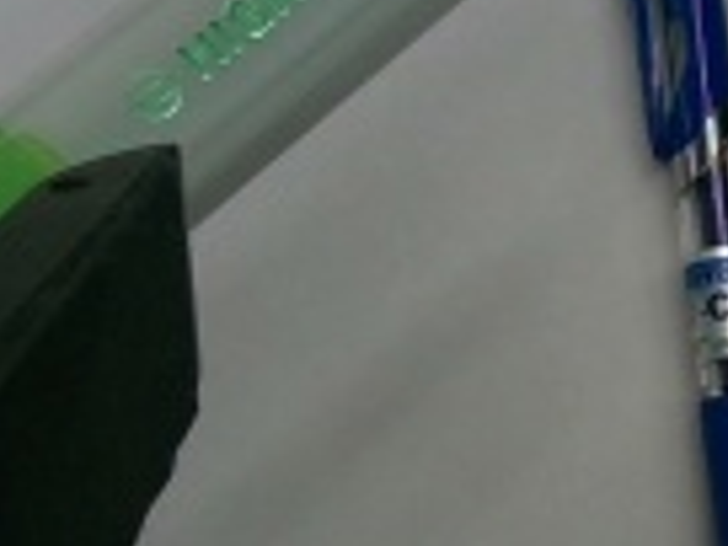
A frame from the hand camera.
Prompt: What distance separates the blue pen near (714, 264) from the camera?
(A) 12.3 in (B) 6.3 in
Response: (B)

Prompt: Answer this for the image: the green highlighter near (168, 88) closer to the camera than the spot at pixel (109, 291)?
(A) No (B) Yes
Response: (A)

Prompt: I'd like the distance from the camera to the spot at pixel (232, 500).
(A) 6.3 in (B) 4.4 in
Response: (A)

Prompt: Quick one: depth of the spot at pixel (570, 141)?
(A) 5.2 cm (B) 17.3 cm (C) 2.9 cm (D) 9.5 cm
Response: (B)

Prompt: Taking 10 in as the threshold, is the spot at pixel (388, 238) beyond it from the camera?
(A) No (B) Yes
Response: (A)

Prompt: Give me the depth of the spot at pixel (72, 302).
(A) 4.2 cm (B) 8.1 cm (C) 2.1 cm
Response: (B)

